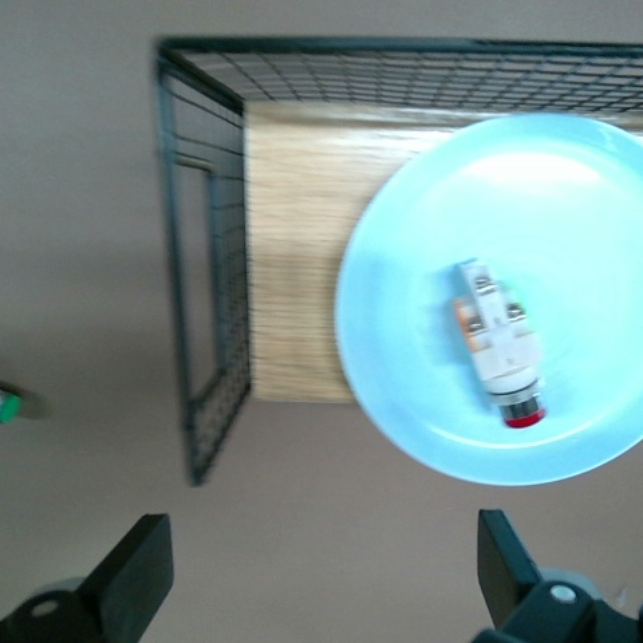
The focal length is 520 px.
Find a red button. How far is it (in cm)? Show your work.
Pixel: (503, 342)
Opposite edges: (470, 353), (532, 331)
Span in pixels = sqrt((532 - 470)**2 + (353 - 331)**2) = 66 px
Real span ~ 2.9 cm
Depth = focal length * real span / span in pixels = 520 * 2.9 / 66 = 22.8 cm
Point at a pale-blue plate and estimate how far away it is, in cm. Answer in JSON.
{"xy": [598, 201], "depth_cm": 25.1}
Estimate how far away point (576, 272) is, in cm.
26.2
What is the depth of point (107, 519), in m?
0.490
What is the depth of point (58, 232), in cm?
41.7
